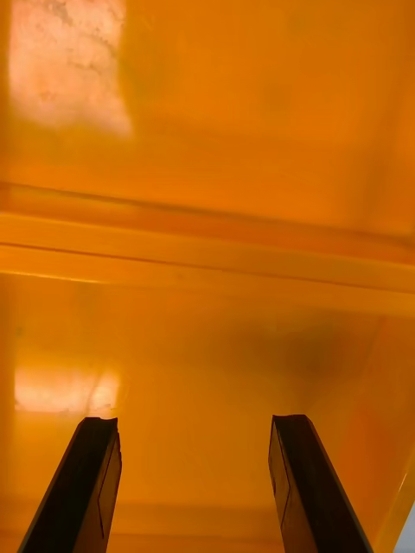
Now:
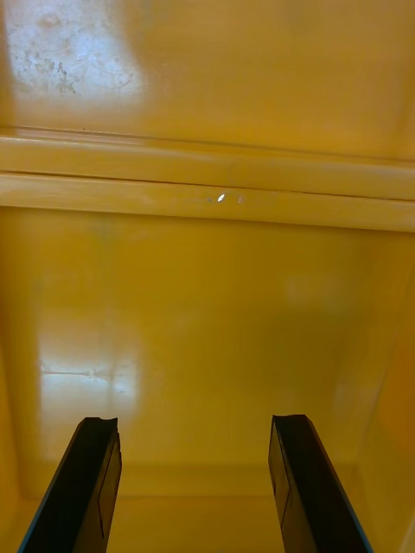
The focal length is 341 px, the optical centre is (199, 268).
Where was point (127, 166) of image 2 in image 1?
[111, 245]
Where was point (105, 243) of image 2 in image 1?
[88, 294]
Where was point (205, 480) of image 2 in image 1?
[170, 519]
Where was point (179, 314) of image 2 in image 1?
[154, 362]
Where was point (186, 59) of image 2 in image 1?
[174, 134]
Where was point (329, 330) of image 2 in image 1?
[295, 383]
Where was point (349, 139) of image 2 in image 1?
[321, 214]
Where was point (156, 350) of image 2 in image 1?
[130, 394]
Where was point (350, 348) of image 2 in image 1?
[314, 400]
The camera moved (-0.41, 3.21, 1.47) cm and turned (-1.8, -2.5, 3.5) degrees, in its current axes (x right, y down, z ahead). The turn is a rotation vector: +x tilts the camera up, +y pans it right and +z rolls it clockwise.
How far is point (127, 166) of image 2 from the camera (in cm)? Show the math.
Match in image 1: (111, 245)
Lens distortion: small
Corrected for the turn = (111, 245) rotated by (1.8, 2.5, -3.5) degrees = (125, 239)
Parallax in y = 239 − 166 = 73 px
Pixels from centre = 239 − 268 = -29 px
Depth = (focal length × move down − pixels from centre × move ahead) / parallax = (341 × 3.21 − (-29) × 1.47) / 73 = (1094.61 − (-42.63)) / 73 = 1137.24 / 73 = 15.6 cm
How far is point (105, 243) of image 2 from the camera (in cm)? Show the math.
Match in image 1: (88, 294)
Lens distortion: small
Corrected for the turn = (88, 294) rotated by (1.8, 2.5, -3.5) degrees = (106, 289)
Parallax in y = 289 − 243 = 46 px
Pixels from centre = 289 − 268 = 21 px
Depth = (focal length × move down − pixels from centre × move ahead) / parallax = (341 × 3.21 − 21 × 1.47) / 46 = (1094.61 − 30.87) / 46 = 1063.74 / 46 = 23.1 cm
